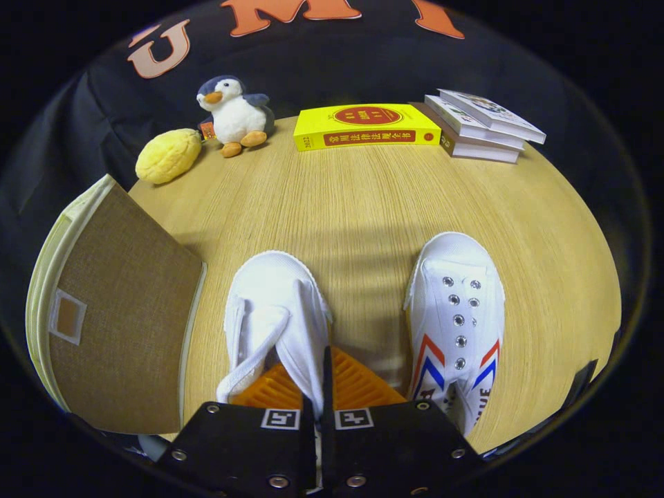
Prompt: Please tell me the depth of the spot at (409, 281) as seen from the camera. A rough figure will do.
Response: About 20 cm.

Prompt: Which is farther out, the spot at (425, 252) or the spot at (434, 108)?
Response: The spot at (434, 108).

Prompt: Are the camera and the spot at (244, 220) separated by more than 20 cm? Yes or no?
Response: Yes.

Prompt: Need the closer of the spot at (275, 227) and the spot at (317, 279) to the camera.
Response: The spot at (317, 279).

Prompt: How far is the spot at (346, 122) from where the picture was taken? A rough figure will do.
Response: About 35 cm.

